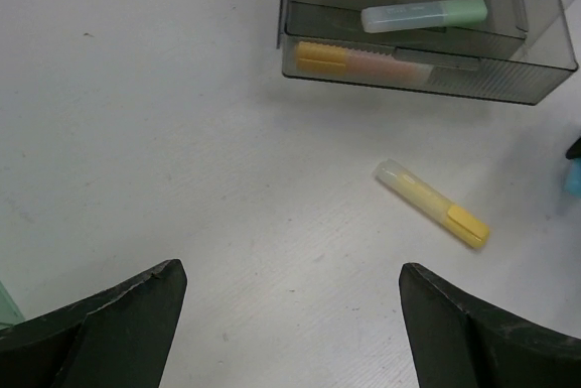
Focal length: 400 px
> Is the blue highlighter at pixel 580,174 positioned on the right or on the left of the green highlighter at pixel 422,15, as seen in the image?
right
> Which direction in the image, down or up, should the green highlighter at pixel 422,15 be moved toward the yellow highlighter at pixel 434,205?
down
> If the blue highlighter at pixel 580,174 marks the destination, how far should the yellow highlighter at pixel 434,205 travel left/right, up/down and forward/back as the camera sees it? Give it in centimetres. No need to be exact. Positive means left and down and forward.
[-14, -3, 0]
